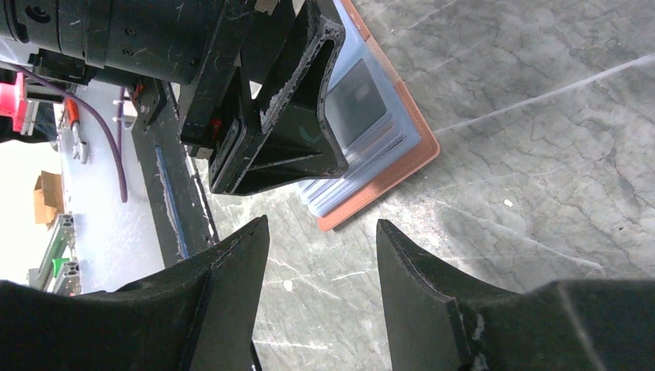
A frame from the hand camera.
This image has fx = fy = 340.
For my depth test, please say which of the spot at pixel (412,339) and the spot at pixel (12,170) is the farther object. the spot at pixel (12,170)
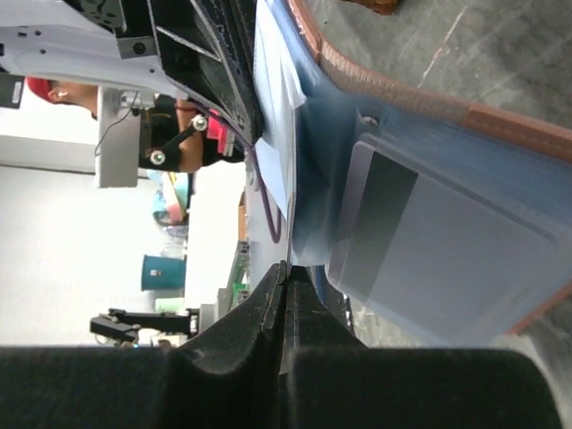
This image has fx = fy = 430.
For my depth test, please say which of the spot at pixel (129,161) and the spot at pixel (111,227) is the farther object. the spot at pixel (111,227)
